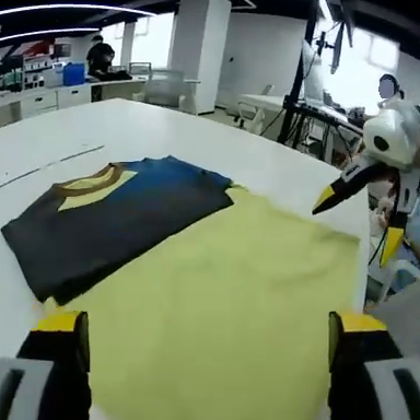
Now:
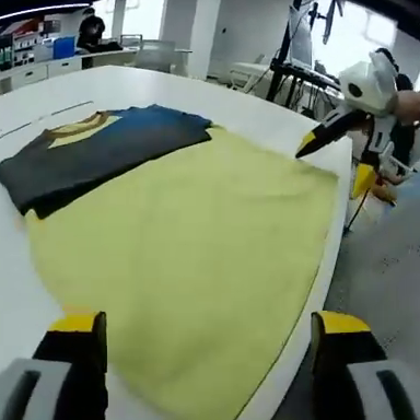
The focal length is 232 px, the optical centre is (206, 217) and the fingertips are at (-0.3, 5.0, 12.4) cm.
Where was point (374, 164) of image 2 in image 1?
[403, 226]
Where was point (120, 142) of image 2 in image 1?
[137, 209]
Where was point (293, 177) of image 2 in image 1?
[315, 247]
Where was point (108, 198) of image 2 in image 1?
[131, 287]
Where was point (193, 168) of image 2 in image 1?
[217, 246]
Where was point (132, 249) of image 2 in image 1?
[162, 351]
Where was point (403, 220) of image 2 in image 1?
out of view
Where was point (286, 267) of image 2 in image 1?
[310, 356]
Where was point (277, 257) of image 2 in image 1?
[302, 347]
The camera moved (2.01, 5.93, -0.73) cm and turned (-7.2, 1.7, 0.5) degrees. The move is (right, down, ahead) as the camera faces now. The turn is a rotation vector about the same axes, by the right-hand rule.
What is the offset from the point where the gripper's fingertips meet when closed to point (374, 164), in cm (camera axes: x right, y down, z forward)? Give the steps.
In image 1: (403, 226)
Lens distortion: too large to triangulate
Estimated depth ≈ 21.1 cm
Right of the camera ≈ 19.4 cm
Down from the camera ≈ -6.2 cm
From the fingertips = (right, down, depth) − fingertips = (19.4, -6.2, 21.1) − (-0.3, 5.0, 12.4) = (19.7, -11.2, 8.7) cm
Between the fingers? no
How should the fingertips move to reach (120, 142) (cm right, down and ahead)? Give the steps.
In image 1: (137, 209)
Lens distortion: too large to triangulate
Estimated depth ≈ 29.9 cm
Right of the camera ≈ -12.1 cm
Down from the camera ≈ -10.6 cm
From the fingertips = (right, down, depth) − fingertips = (-12.1, -10.6, 29.9) − (-0.3, 5.0, 12.4) = (-11.8, -15.6, 17.5) cm
Between the fingers? no
